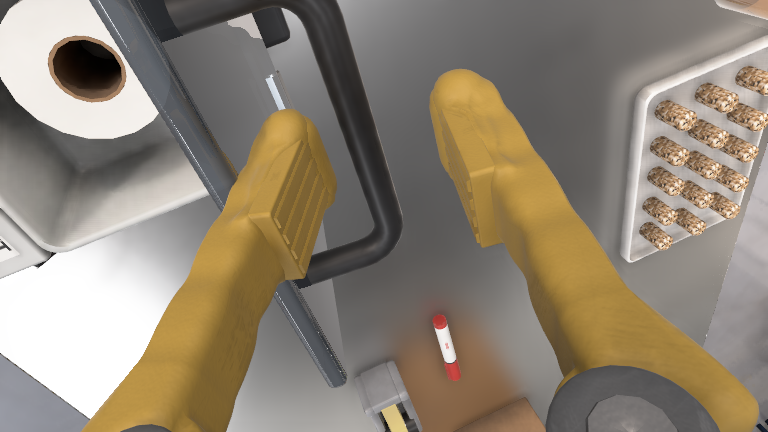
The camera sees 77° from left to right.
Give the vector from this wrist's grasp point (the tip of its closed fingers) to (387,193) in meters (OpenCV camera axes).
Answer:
(0.002, 0.014, 0.015)

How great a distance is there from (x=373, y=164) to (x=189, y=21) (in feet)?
0.195

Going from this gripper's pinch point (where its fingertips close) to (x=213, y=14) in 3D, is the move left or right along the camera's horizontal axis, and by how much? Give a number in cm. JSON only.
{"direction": "left", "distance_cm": 3.7}

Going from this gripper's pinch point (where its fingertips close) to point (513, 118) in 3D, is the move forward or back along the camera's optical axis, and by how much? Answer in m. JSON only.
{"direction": "back", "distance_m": 0.026}

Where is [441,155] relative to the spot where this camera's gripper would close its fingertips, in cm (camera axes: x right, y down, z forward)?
(1.6, 0.5, -0.4)

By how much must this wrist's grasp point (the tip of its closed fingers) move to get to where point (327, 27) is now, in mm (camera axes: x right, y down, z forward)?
(-12, -24, -19)

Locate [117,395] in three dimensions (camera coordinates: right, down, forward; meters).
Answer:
(-0.043, 0.029, 0.078)

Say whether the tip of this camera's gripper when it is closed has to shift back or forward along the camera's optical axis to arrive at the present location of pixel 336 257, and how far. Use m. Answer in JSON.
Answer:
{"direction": "forward", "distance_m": 0.030}

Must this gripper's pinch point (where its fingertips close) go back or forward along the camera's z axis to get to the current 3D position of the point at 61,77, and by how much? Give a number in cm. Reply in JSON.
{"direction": "forward", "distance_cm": 12.5}

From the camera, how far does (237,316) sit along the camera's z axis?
9.4 cm

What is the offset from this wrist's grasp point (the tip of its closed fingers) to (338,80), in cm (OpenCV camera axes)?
(-1.1, -1.3, -1.0)

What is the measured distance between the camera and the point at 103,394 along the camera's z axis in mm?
510

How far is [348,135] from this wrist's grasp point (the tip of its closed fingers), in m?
0.009

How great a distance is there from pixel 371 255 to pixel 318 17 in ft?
0.259

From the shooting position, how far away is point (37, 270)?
1.336 ft

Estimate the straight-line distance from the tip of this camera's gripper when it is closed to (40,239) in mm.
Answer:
247

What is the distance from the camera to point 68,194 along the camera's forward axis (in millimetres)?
326

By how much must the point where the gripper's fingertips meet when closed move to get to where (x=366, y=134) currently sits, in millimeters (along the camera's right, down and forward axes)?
(-4, -2, 1)

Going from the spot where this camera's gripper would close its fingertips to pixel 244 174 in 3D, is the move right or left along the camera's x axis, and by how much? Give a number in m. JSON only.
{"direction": "left", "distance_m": 0.033}
